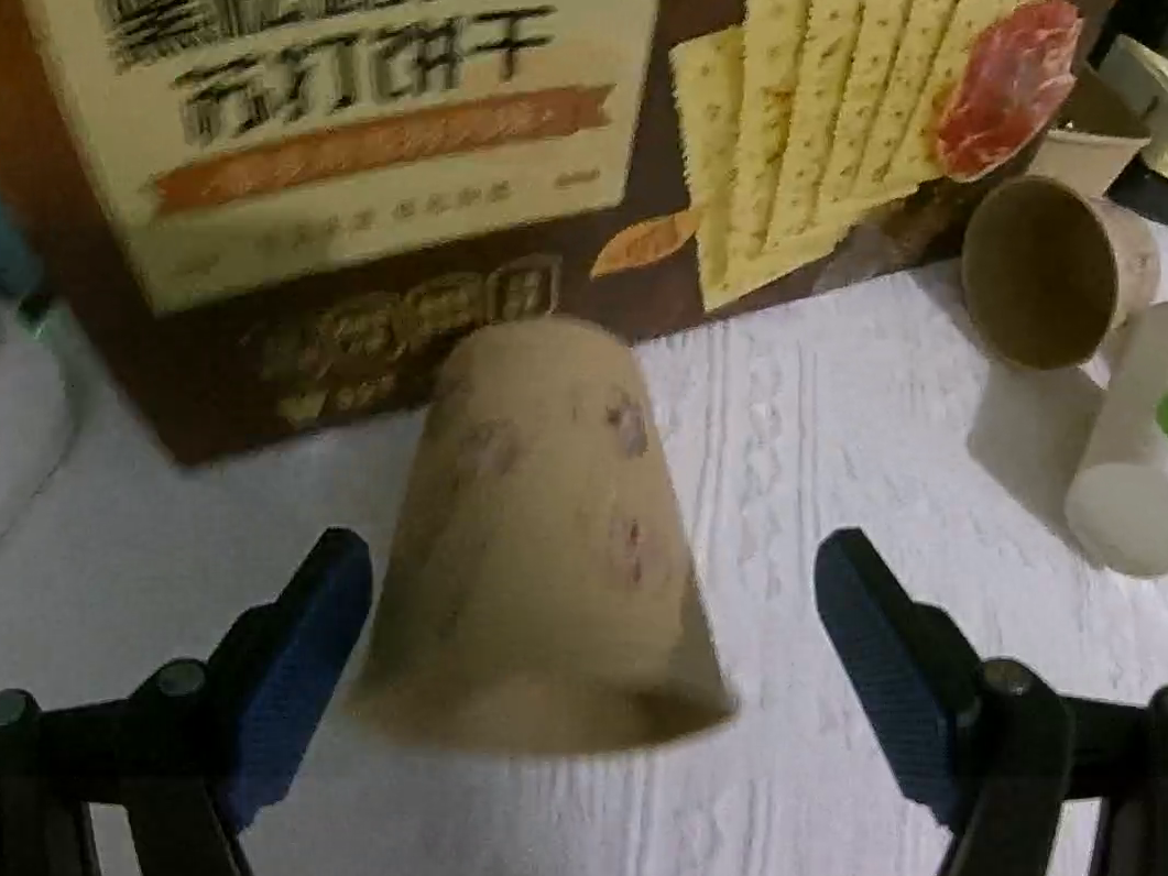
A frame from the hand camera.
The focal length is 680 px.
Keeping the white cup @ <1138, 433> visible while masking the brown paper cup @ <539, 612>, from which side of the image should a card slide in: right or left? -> left
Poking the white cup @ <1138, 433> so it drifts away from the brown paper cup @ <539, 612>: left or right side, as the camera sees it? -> left
